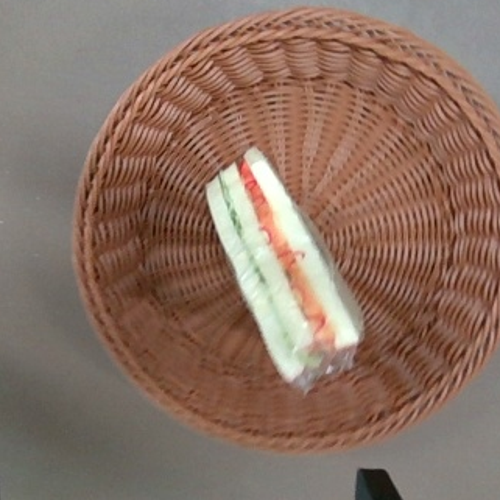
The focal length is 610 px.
Exceeds 60 cm in width: the basket located at 162,136? no
